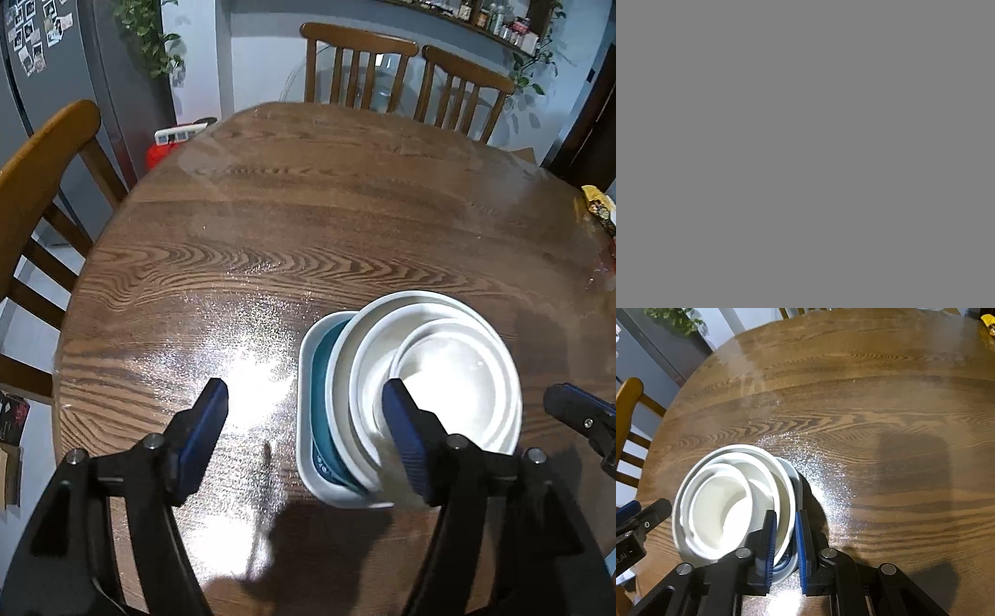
**Question:** Check whether the distance from the camera to the point at (721, 434) is below 20 cm.
**Answer:** no

**Question:** Between the point at (721, 434) and the point at (881, 497), what's the distance? Use a full sentence.
**Answer:** Measured point to point, the point at (721, 434) and the point at (881, 497) are 26.0 cm apart.

**Question:** Do you think the point at (822, 345) or the point at (833, 432) is closer to the camera? Use a full sentence.
**Answer:** Between the point at (833, 432) and the point at (822, 345), the nearer to the camera turns out to be the point at (833, 432).

**Question:** Say the depth of the point at (881, 497). Use a full sentence.
**Answer:** Along the camera's viewing axis, the point at (881, 497) is 20.1 cm out.

**Question:** Quick one: depth of the point at (880, 349)? Use a full sentence.
**Answer:** The camera depth at the point at (880, 349) is 30.6 cm.

**Question:** What is the depth value of the point at (634, 457)? Use a full sentence.
**Answer:** The point at (634, 457) sits 38.9 cm from the camera.

**Question:** What is the distance between the camera and the point at (925, 571)? Use a full sentence.
**Answer:** The distance between the lens and the point at (925, 571) is 15.3 cm.

**Question:** how far the point at (925, 571) from the point at (833, 432)
Use a full sentence.
**Answer:** distance from the point at (925, 571) to the point at (833, 432) is roughly 20.3 cm

